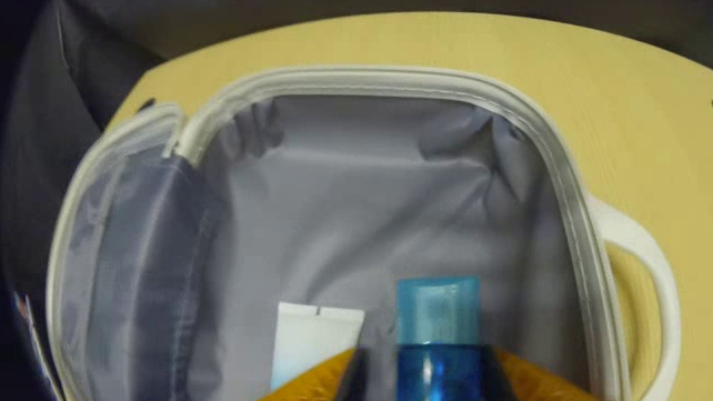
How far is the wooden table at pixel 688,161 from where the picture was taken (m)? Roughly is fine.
0.23m
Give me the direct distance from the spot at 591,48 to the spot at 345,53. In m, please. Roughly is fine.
0.29m
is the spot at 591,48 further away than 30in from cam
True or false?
False
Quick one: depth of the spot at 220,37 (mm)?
514mm
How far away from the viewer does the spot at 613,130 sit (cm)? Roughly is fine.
26cm
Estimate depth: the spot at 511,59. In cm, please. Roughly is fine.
33cm
